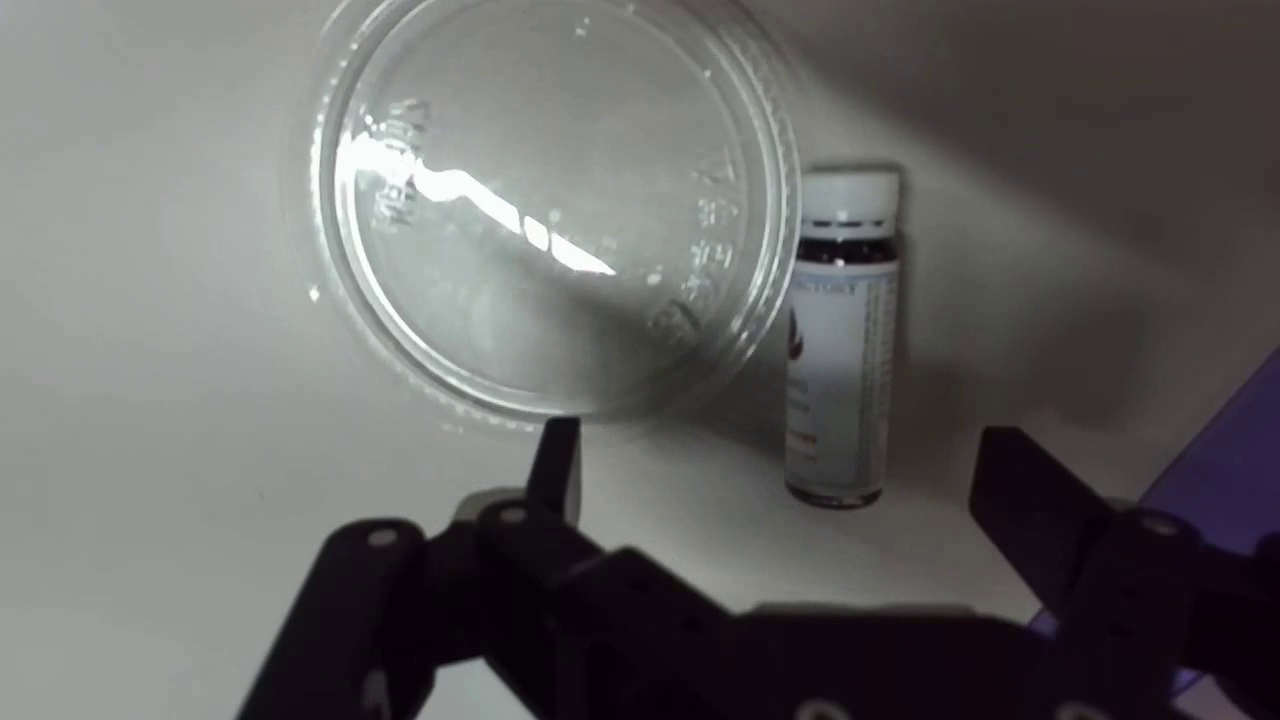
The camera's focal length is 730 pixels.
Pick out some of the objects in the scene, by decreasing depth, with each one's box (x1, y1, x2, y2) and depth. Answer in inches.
1. clear plastic lid: [307, 0, 798, 423]; 7.2 in
2. small bottle: [785, 170, 900, 509]; 6.6 in

